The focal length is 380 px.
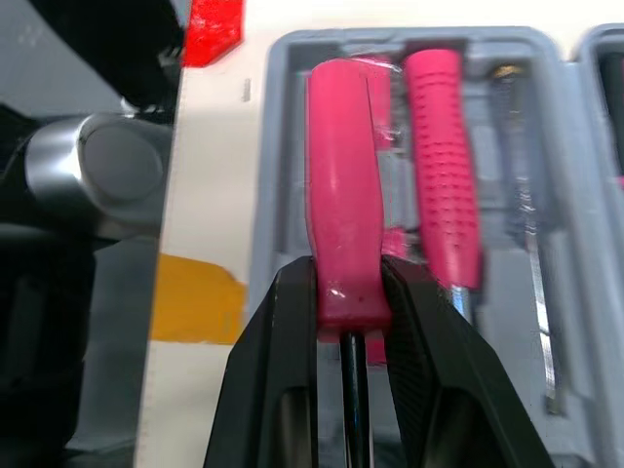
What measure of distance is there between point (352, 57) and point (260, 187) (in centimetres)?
6.9

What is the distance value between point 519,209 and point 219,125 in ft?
0.42

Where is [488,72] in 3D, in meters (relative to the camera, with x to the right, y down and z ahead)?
(0.075, -0.068, 0.154)

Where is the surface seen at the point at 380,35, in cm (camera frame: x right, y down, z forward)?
(3.0, -8.5, 15.6)

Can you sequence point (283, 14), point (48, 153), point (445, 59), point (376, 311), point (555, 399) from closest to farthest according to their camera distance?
1. point (376, 311)
2. point (555, 399)
3. point (445, 59)
4. point (283, 14)
5. point (48, 153)

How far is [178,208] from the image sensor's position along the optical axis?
0.16 metres

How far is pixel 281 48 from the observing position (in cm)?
16.2

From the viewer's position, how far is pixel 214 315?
0.14 m

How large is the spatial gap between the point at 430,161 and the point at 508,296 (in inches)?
2.15

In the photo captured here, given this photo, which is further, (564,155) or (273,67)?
(273,67)

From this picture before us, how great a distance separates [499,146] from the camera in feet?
0.48

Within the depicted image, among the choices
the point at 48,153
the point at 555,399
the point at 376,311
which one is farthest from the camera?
the point at 48,153

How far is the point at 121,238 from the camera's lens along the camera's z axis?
28.5 centimetres

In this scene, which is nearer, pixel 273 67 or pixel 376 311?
pixel 376 311

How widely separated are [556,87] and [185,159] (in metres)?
0.15

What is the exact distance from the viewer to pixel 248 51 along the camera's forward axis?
0.18 m

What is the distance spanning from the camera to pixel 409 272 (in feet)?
0.27

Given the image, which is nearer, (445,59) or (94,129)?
(445,59)

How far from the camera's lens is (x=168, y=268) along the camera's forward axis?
0.15 meters

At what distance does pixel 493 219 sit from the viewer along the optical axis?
0.451 ft

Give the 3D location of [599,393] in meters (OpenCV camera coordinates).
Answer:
(0.090, 0.048, 0.114)

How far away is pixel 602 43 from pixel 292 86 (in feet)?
0.41
